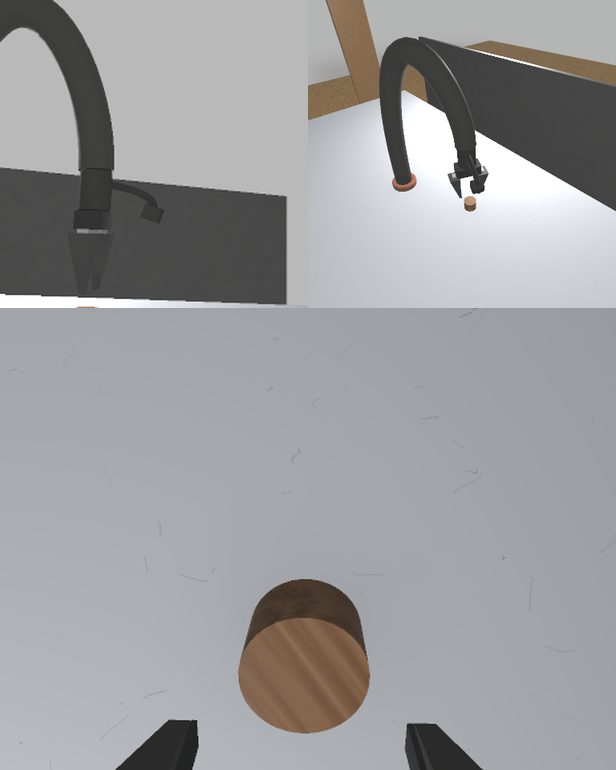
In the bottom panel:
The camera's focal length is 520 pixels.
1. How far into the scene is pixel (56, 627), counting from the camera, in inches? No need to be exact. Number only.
7
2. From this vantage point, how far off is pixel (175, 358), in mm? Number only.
161
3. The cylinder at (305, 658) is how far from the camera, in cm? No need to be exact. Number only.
16
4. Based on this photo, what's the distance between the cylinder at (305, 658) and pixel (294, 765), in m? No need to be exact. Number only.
0.07
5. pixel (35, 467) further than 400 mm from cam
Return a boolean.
false
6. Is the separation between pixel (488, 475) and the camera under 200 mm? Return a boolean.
true
